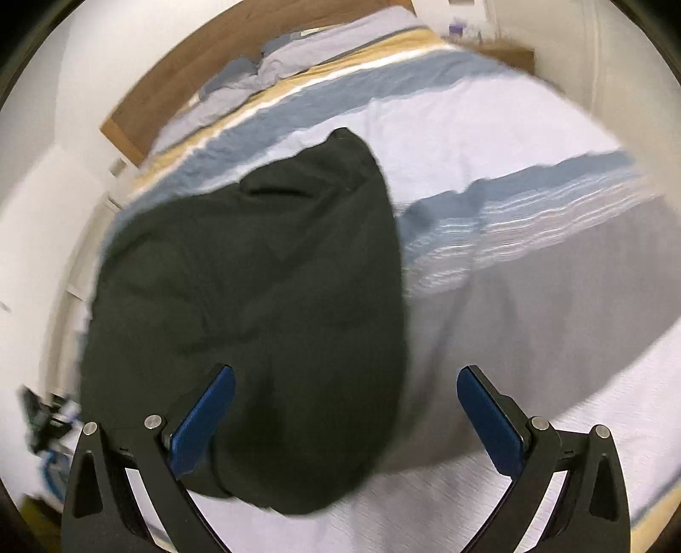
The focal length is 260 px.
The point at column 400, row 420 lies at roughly 19 centimeters from the camera.
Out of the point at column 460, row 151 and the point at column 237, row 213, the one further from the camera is the point at column 460, row 151.
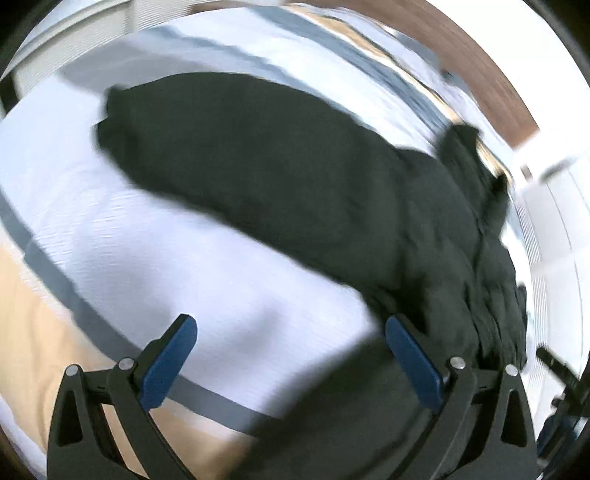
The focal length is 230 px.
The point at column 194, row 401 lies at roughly 13 centimeters from the camera.
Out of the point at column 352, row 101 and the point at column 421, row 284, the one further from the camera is the point at column 352, row 101.
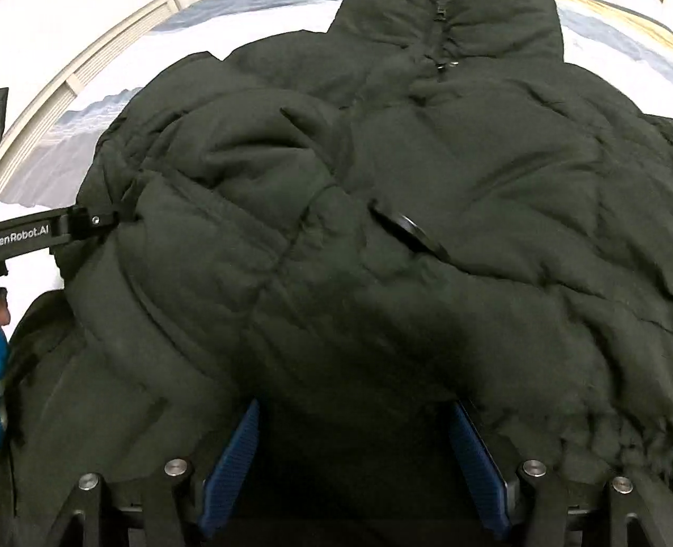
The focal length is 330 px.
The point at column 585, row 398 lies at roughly 8 centimeters from the camera.
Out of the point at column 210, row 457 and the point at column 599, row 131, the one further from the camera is the point at column 599, row 131.
